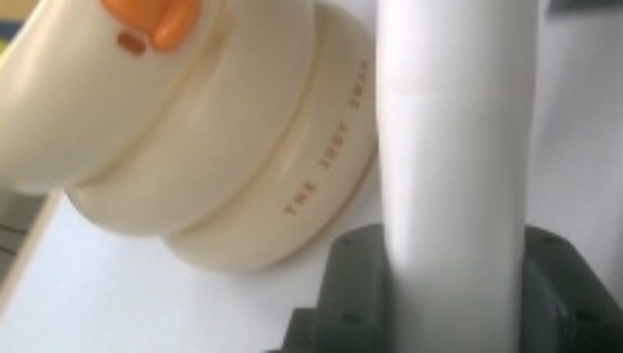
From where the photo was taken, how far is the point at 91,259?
12.77 inches

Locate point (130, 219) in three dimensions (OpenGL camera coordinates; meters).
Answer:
(-0.051, -0.013, -0.183)

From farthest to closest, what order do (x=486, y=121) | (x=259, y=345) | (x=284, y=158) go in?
(x=259, y=345) → (x=284, y=158) → (x=486, y=121)

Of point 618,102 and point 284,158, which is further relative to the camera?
point 284,158

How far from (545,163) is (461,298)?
0.085 meters

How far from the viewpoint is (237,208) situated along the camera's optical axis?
0.597 feet

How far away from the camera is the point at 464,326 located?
0.078m

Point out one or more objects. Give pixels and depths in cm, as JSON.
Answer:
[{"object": "white tube", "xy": [453, 225], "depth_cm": 7.7}]

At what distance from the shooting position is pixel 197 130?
6.40 inches

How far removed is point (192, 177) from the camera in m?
0.169

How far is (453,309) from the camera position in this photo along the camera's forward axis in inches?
3.07

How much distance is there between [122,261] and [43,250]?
106mm

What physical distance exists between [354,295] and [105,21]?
0.094 metres

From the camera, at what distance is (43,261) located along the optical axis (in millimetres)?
370

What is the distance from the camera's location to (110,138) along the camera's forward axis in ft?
0.510

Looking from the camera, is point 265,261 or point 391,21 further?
point 265,261

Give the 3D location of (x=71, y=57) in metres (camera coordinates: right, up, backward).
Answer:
(-0.052, 0.026, -0.144)

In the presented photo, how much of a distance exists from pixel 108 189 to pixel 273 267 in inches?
2.47
